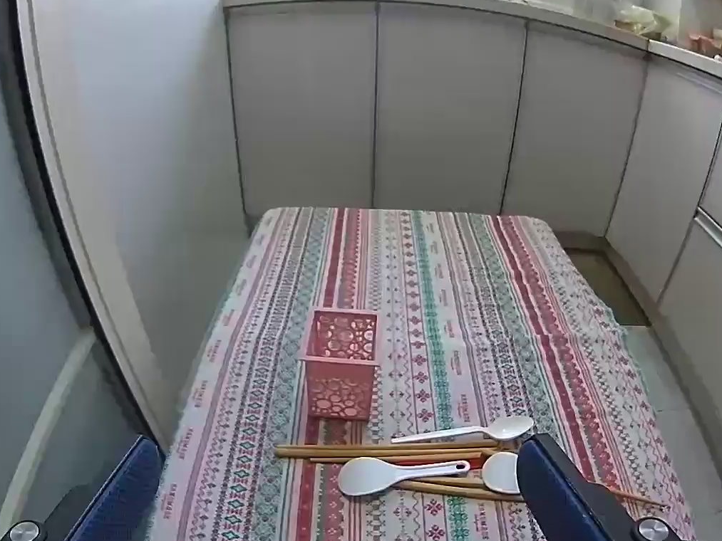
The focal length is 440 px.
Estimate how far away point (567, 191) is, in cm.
121.5
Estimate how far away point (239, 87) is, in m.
1.088
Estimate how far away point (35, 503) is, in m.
0.279
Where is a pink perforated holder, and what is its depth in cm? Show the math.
Position in the image: (336, 387)
Opposite edges: (337, 418), (343, 309)
Size in pixels = sqrt((343 - 337)^2 + (418 - 309)^2) = 109 px
Actual size ≈ 12.1 cm
Depth = focal length * actual size / size in pixels = 440 * 12.1 / 109 = 48.8 cm
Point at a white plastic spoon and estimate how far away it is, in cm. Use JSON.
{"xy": [498, 474], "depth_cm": 41.7}
